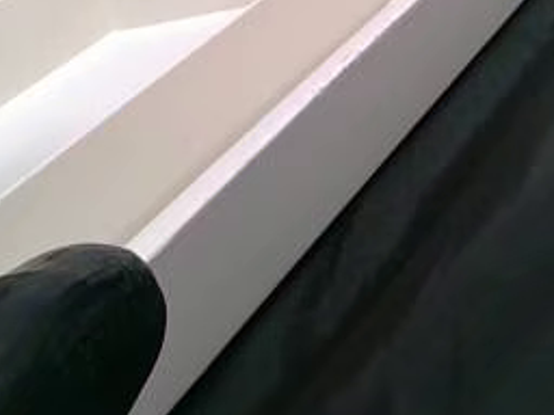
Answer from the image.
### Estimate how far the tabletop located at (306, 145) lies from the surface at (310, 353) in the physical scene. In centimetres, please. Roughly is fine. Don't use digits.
Four centimetres.

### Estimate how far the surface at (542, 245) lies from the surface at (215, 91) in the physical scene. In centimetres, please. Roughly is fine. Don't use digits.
Nine centimetres.

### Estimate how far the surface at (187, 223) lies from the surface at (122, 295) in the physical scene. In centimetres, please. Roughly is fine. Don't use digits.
Seven centimetres.

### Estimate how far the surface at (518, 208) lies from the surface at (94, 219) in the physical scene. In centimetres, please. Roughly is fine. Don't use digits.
Ten centimetres.

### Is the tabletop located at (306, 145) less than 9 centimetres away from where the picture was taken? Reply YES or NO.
NO.

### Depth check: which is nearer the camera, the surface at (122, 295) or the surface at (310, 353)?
The surface at (122, 295).

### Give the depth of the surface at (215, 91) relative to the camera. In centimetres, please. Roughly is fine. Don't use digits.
Twenty-two centimetres.

